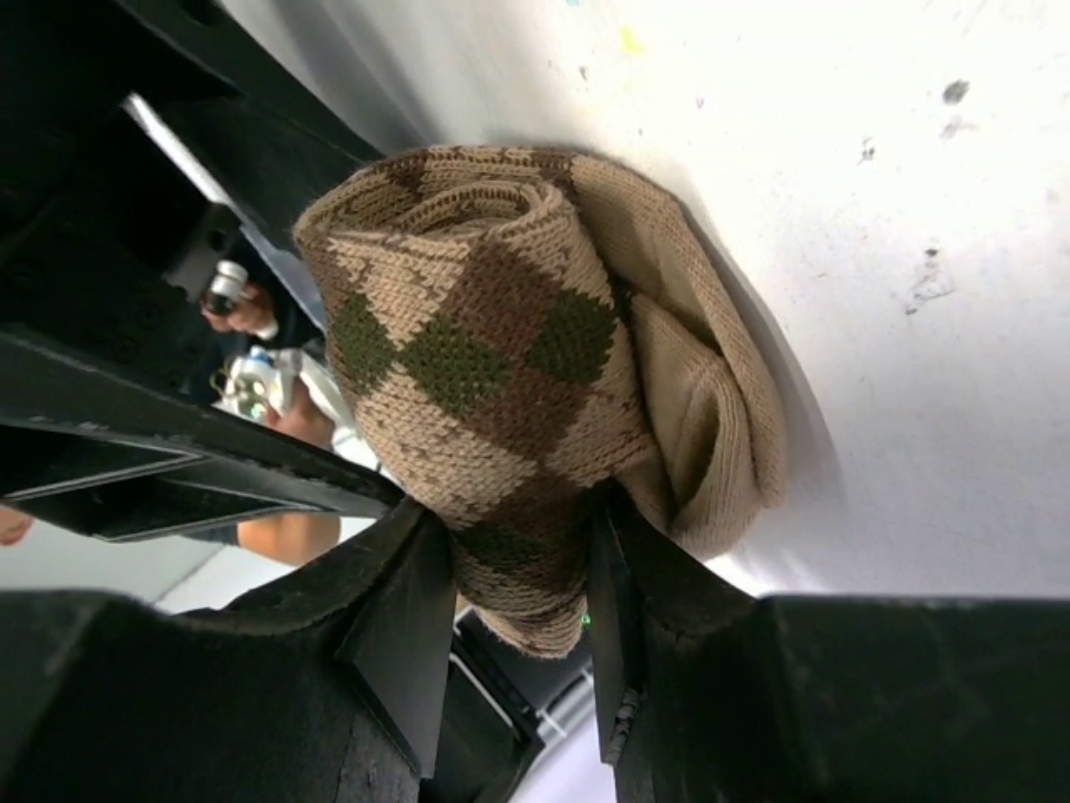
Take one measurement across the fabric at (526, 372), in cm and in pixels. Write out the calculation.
True span ≈ 5.8 cm
Edges: (384, 460), (709, 260)
Span in the image = √((709 − 384)² + (460 − 260)²) = 382 px
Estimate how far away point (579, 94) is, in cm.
9.2
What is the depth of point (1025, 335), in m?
0.062
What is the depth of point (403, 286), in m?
0.088
